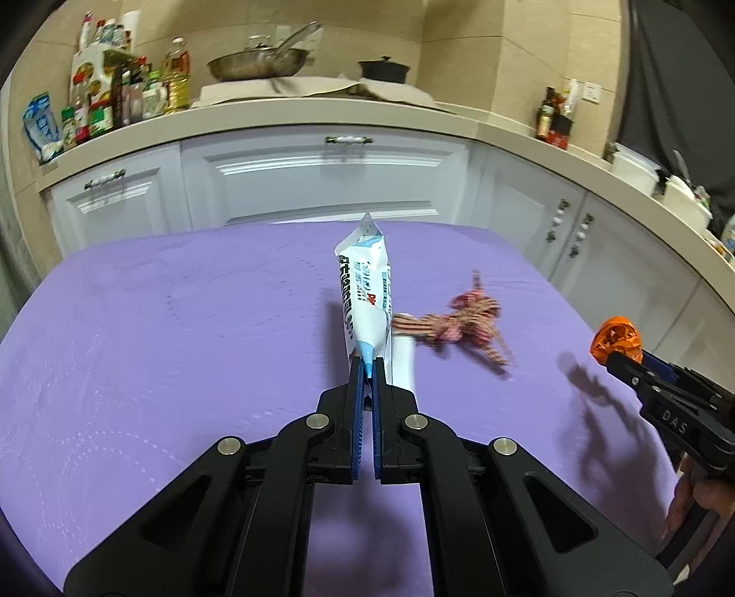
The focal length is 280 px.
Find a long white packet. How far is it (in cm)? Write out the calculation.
Location: (361, 253)
Endpoints: (342, 302), (390, 296)
Apparent size = sqrt((390 - 342)^2 + (302 - 296)^2) = 48 px
Physical size ≈ 2.8 cm
Distance = focal length * physical size / apparent size = 280 * 2.8 / 48 = 16.3 cm
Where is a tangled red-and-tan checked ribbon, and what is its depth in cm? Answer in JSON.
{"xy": [473, 320], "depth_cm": 22.0}
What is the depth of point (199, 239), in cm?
32.9
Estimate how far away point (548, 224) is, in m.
0.60
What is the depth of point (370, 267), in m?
0.17
